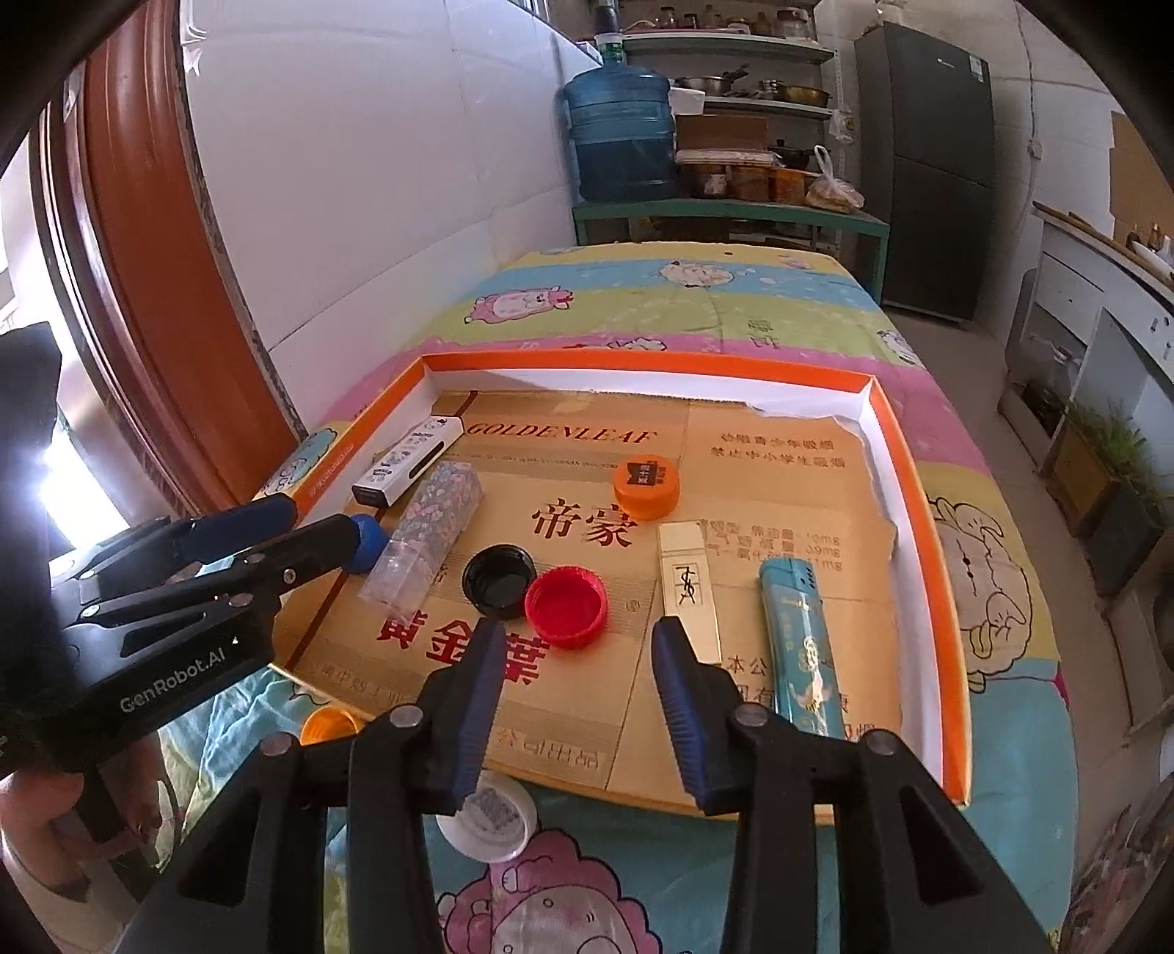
Trimming the picture from its left side, which would disappear sooner: the teal lighter located at [800, 654] or the white lid?
A. the white lid
B. the teal lighter
Answer: A. the white lid
An arm moving in from the image's right side grabs the first object it reaches horizontally. Which is it, the gold lighter located at [688, 588] or the white lid?
A. the white lid
B. the gold lighter
Answer: B. the gold lighter
With focus locked on the white lid, does the black cap located at [500, 578] sit behind the focus or in front of the focus?
A. behind the focus
B. in front of the focus
Answer: A. behind the focus
A gripper starting at the camera moves straight at a fixed speed. Which of the black cap located at [500, 578] or the white lid takes more time to reach?
A. the white lid
B. the black cap
Answer: B. the black cap
Would light from a torch held at the teal lighter located at [800, 654] have to travel right or left across the picture to reach the red cap located at [567, 606]?
A. right
B. left
Answer: B. left
